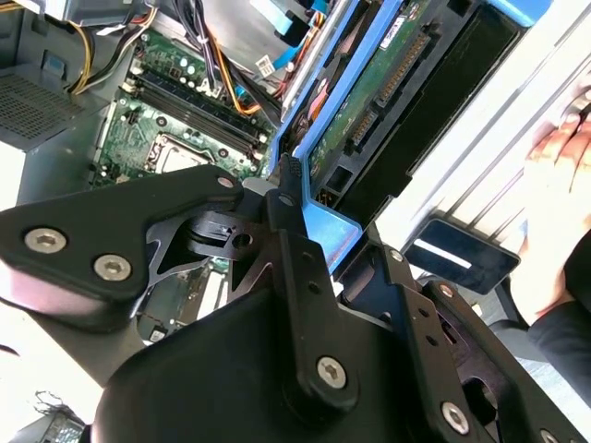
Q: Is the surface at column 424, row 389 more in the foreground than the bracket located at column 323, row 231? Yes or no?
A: yes
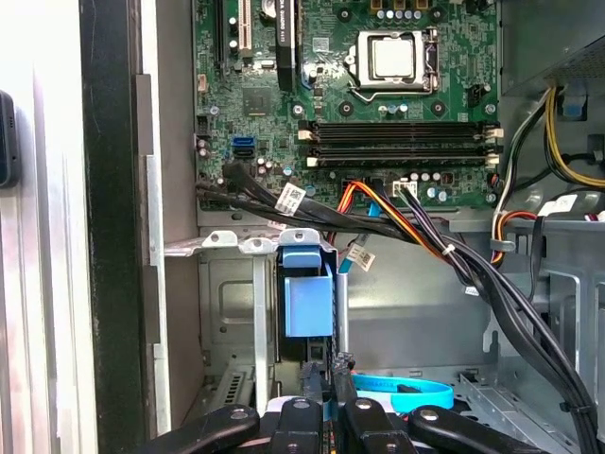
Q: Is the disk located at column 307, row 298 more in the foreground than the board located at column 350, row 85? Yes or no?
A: yes
